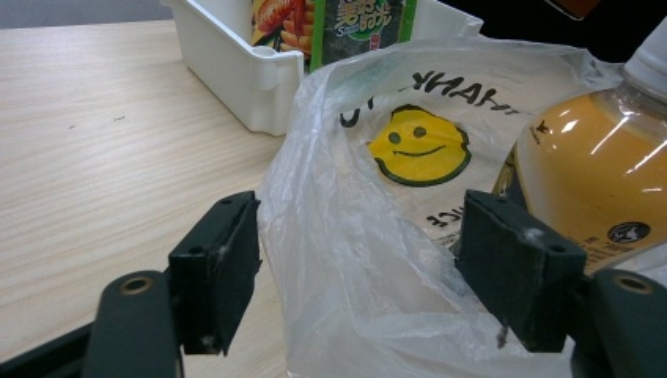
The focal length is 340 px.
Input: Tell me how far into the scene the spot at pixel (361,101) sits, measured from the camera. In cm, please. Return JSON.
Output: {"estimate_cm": 23.4}
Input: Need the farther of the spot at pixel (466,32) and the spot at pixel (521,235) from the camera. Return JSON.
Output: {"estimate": "spot at pixel (466,32)"}
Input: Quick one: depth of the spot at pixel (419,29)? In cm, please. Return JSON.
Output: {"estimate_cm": 44.2}
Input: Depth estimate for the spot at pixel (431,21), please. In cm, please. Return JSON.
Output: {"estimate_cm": 42.4}
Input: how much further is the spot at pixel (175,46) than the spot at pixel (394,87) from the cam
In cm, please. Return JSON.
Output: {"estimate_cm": 12.7}
